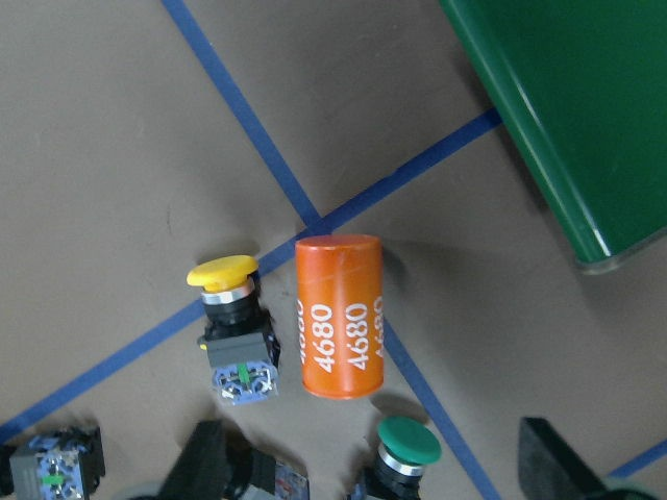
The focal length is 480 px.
[request] Find out if the point at 537,452 is farther than 0.062 meters from the camera
[reply] Yes
[request] Tell me the distance from the viewpoint to the point at 391,363. Tell me briefly.
[reply] The point at 391,363 lies at roughly 0.297 meters from the camera.
[request] How much distance separates the camera from the point at 632,314? Tell me briefly.
[reply] Looking through the camera, the point at 632,314 is about 0.296 meters away.
[request] How far apart are the point at 447,314 and the point at 632,314 in real space, point to point? Tell me briefly.
[reply] The distance of the point at 447,314 from the point at 632,314 is about 0.115 meters.
[request] How far does the point at 171,416 lie from the point of view of this shot? Tell me briefly.
[reply] The depth of the point at 171,416 is 0.297 meters.
[request] Compute the depth of the point at 229,299 in camera coordinates. Tell me briefly.
[reply] Along the camera's viewing axis, the point at 229,299 is 0.256 meters out.
[request] Give the depth of the point at 447,314 relative to the camera. Tell me briefly.
[reply] The camera sees the point at 447,314 at a depth of 0.292 meters.
